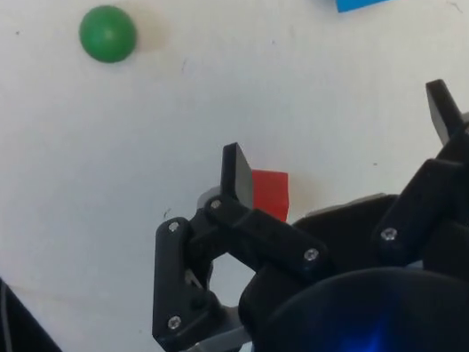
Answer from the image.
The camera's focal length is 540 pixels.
Before I do anything, I need to know how wide the green ball is. Give it in cm. Tell me briefly.

The green ball: about 4.3 cm.

How far from the camera would you say the red cube is? Give it in cm. Answer in a sentence.

It's 51.4 cm away.

Roughly how far is the green ball seen at (107, 33) from the red cube seen at (271, 194) in the actual scene? Give it in cm. Tell me briefly.

Estimated: 20.0 cm.

